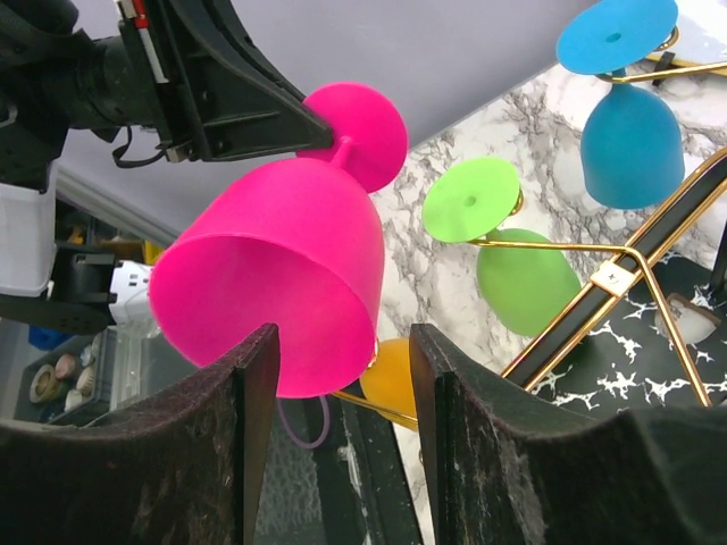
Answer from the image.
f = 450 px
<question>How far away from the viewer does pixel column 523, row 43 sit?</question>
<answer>roughly 0.693 m</answer>
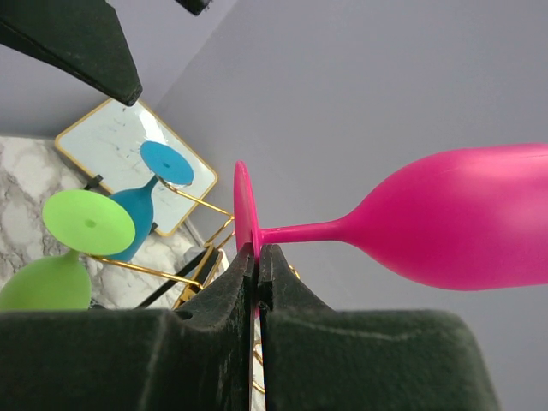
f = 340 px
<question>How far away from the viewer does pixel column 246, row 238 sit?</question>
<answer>roughly 0.156 m</answer>
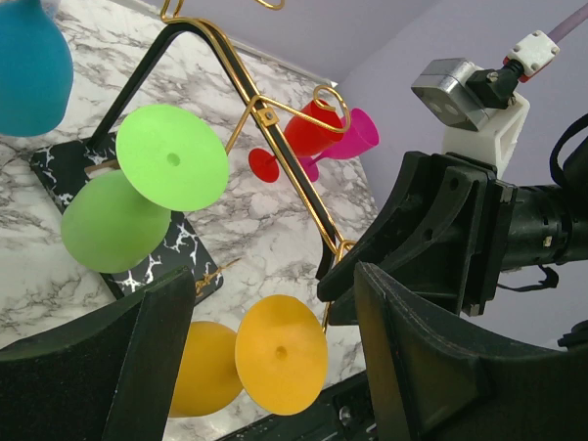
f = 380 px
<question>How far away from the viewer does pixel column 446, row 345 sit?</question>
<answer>roughly 0.071 m</answer>
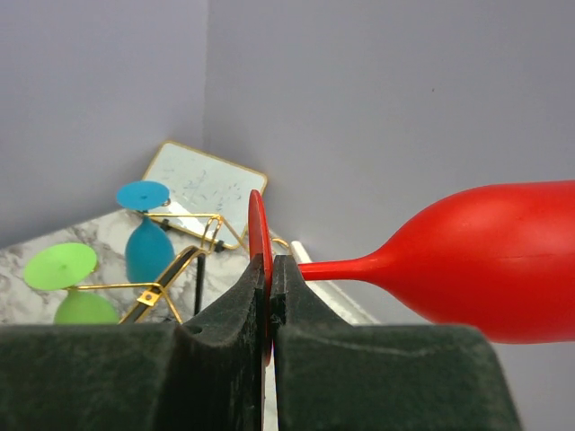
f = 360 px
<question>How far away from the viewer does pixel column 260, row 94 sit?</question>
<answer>roughly 0.819 m</answer>
